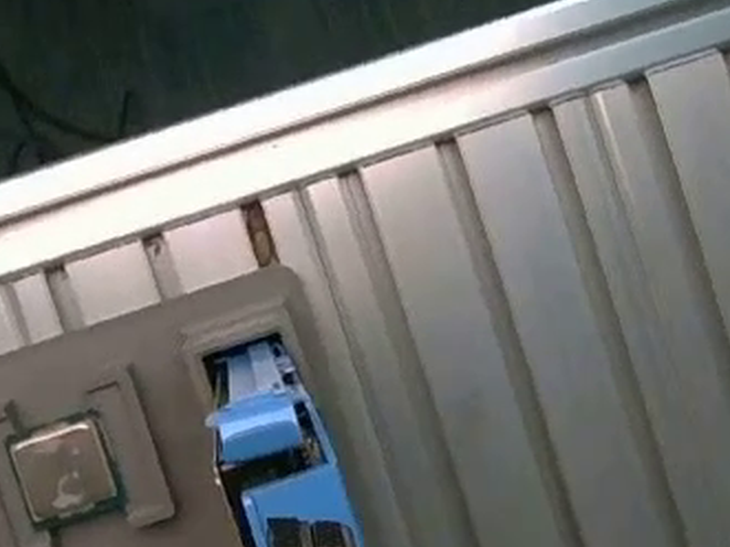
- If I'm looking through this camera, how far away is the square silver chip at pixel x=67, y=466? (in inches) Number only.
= 12.3
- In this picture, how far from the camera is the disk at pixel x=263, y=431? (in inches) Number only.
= 6.9
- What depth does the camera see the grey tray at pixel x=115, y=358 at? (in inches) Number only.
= 12.7
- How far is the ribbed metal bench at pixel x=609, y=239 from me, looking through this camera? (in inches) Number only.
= 14.0
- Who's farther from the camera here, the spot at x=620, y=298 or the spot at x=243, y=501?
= spot at x=620, y=298
